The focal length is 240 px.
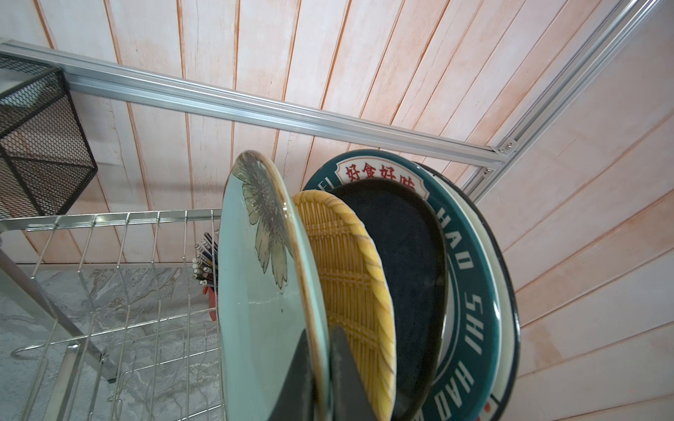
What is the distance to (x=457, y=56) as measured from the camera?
0.39 metres

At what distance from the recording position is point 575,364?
416 millimetres

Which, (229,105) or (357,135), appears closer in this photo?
(229,105)

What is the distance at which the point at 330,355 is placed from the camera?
7.6cm

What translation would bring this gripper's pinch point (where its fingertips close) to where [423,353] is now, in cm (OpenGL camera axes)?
(5.9, -2.7, -3.8)

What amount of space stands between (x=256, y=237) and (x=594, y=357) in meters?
0.60

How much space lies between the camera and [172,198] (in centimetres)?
45.5

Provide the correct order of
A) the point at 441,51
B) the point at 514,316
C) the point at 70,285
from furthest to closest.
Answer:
1. the point at 70,285
2. the point at 441,51
3. the point at 514,316

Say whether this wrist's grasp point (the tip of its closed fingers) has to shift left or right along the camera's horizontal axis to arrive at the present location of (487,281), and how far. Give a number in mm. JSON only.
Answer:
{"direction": "right", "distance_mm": 88}

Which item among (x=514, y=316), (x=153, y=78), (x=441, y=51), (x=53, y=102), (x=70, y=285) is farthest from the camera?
(x=70, y=285)

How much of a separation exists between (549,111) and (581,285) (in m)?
0.30

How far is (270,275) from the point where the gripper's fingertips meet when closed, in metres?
0.07

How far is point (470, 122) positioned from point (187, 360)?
0.68 m

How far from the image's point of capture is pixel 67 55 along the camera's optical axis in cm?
28.1

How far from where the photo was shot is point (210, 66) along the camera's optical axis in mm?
333

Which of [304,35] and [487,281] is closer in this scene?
[487,281]

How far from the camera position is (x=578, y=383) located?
412mm

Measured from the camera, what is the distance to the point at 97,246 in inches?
18.95

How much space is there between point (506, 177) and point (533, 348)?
0.34m

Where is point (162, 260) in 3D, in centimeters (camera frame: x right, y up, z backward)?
(-36.4, -11.6, -54.3)

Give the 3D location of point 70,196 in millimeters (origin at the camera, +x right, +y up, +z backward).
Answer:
(-312, 12, -293)

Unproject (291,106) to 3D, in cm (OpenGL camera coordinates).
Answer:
(-4.6, 14.8, -36.9)

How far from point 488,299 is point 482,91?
0.45 metres

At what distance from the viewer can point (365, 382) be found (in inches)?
3.46

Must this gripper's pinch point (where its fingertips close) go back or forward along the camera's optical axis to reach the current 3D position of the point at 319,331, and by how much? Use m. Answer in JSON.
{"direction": "back", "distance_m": 0.019}

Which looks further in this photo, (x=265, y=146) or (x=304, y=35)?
(x=265, y=146)

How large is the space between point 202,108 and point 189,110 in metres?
0.02
